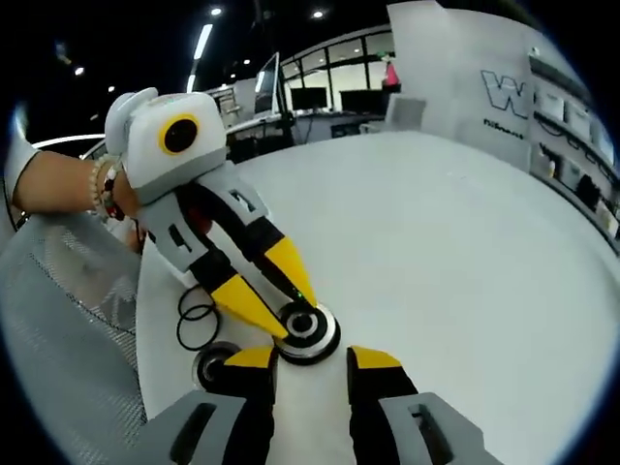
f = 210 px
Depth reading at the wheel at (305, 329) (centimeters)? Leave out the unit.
12.3
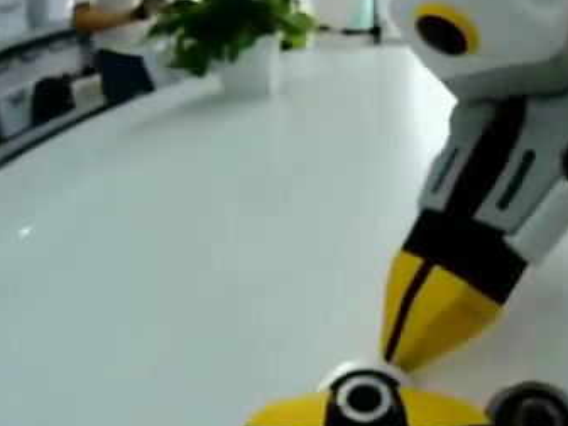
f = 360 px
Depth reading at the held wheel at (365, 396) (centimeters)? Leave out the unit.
11.7
